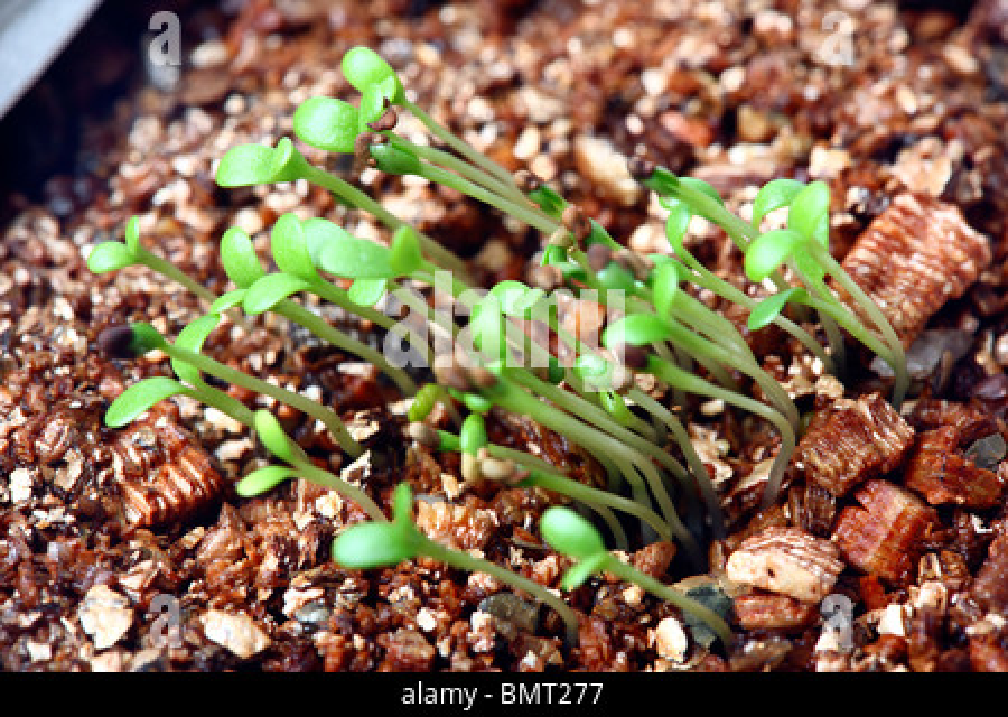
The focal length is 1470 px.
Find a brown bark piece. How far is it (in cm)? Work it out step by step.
Pixel: (917, 261)
Edge pixels: (859, 312), (962, 218)
Size in pixels = √((962 − 859)² + (312 − 218)²) = 139 px
True size ≈ 1.2 cm
Distance = focal length × true size ÷ size in pixels = 1470 × 1.2 ÷ 139 = 12.7 cm
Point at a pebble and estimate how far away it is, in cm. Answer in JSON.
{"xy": [234, 632], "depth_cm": 10.7}
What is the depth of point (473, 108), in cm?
14.1
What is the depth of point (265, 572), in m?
0.112
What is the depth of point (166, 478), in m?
0.118
